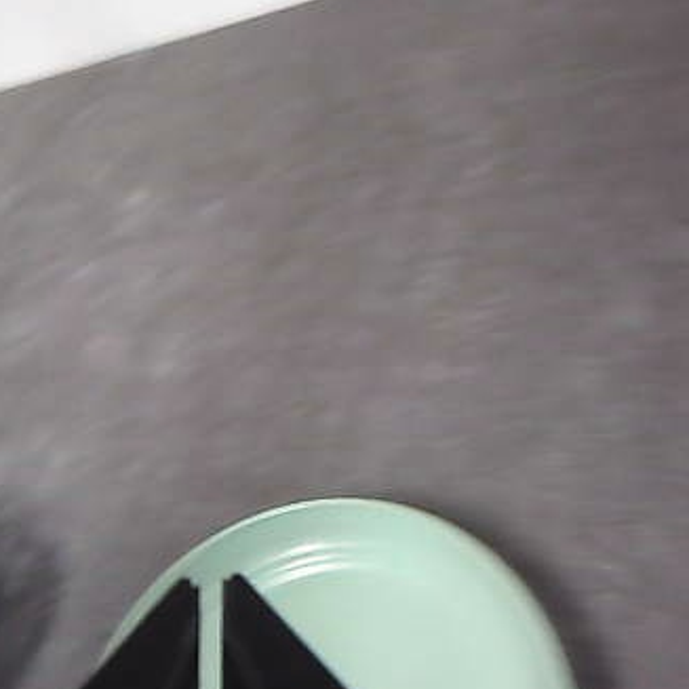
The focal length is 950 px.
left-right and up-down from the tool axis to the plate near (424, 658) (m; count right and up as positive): 0.084, -0.163
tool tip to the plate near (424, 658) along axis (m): 0.202
